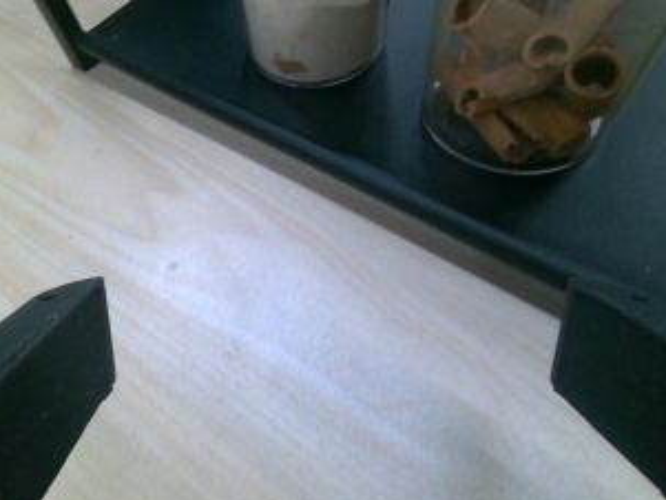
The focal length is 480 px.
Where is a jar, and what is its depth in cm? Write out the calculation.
Location: (317, 38)
Endpoints: (251, 43), (381, 43)
Size in pixels = 381 − 251 = 130 px
Real size ≈ 5.1 cm
Distance = focal length × real size ÷ size in pixels = 480 × 5.1 ÷ 130 = 18.8 cm
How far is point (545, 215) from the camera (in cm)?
15.2
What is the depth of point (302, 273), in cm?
16.0
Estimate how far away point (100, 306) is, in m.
0.09
